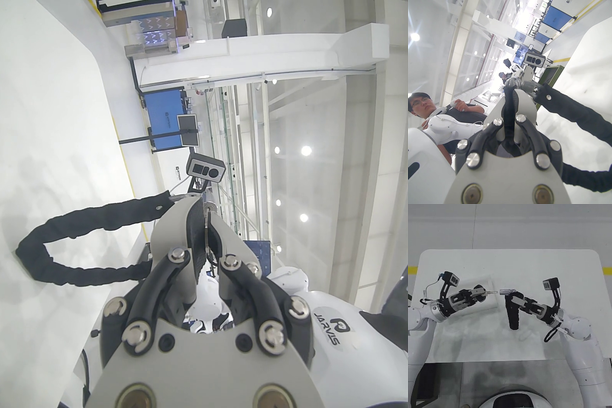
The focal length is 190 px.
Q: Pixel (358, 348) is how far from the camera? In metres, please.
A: 0.28
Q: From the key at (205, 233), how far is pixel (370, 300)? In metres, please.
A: 6.24
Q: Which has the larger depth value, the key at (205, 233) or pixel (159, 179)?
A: pixel (159, 179)
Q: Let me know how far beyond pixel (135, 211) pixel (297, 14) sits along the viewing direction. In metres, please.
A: 3.26
